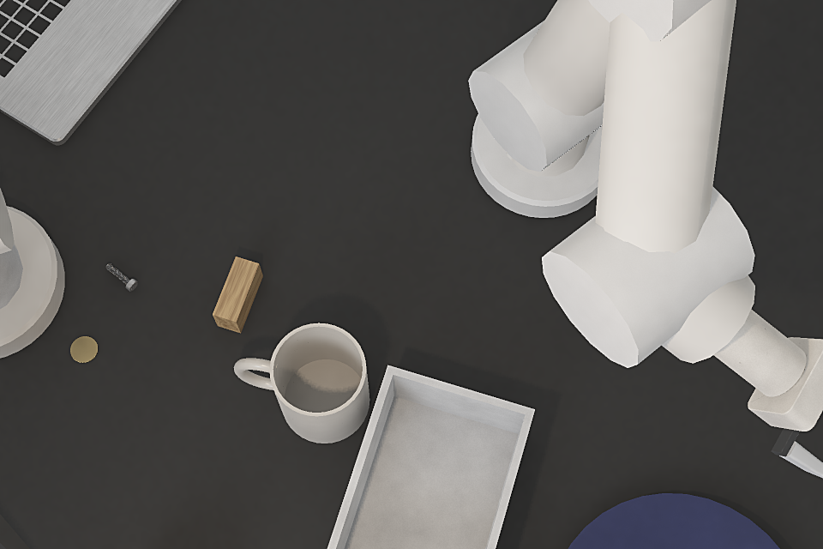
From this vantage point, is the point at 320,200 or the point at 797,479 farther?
the point at 320,200

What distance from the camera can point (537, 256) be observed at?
1.169 metres

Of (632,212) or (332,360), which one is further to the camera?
(332,360)

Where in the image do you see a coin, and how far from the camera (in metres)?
(84,349), 1.135 metres

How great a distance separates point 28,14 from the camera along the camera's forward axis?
49.00 inches

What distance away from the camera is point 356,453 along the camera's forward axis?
1.104 metres

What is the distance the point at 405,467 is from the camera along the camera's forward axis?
109.7 centimetres

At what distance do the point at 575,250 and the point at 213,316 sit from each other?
1.279 feet

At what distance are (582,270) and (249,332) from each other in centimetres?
39.6

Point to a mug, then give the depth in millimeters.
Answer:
(315,382), 1123 millimeters

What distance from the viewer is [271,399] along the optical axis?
112.1 cm

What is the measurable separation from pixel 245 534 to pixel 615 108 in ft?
1.659

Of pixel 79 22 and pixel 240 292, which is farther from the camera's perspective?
pixel 79 22

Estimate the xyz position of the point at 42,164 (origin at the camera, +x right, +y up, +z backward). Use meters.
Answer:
(-0.356, 0.106, -1.202)

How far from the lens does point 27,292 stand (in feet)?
3.672

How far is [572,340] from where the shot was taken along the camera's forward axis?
3.744 feet

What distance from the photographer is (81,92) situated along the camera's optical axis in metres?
1.215

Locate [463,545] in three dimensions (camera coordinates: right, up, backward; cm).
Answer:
(4.5, -23.4, -107.3)

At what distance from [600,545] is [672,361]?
0.184 meters
